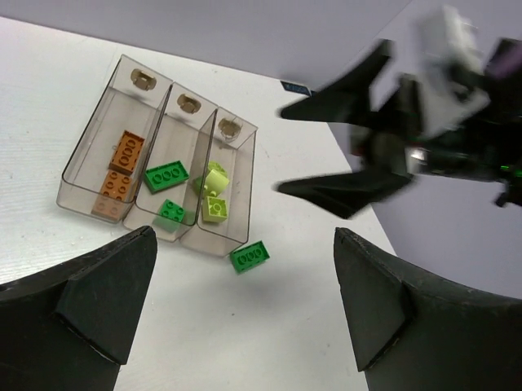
[request] What's the along-axis gap between the gripper tips and the orange-brown lego at x=126, y=156?
[reply] 240 millimeters.
[request] How close are the fingertips to the bright green brick at x=245, y=258, distance-wise?
[reply] 346 millimeters.
[request] Tell me whether the orange-brown lego at x=126, y=156 is left or right of the end effector.
[reply] Left.
